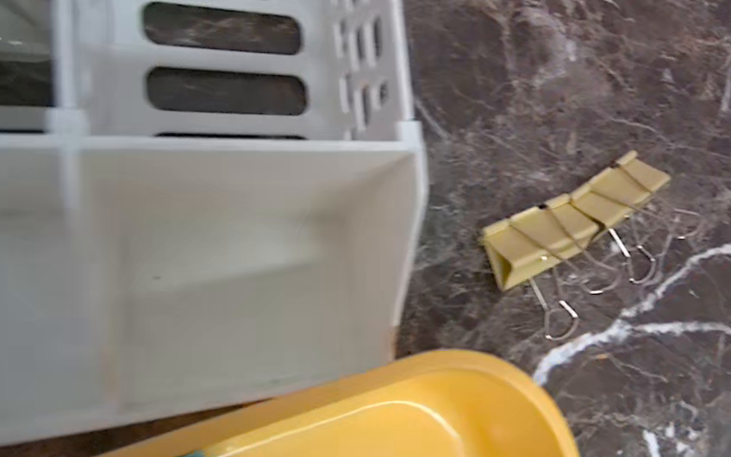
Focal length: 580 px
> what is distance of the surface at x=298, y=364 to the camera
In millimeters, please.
230 mm
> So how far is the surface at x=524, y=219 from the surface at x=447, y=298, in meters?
0.051 m
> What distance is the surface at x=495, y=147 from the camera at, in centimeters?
27.1 cm
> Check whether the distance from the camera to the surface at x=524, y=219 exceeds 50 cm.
no
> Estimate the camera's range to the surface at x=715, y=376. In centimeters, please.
28.3 cm
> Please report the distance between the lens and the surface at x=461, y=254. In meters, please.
0.258 m
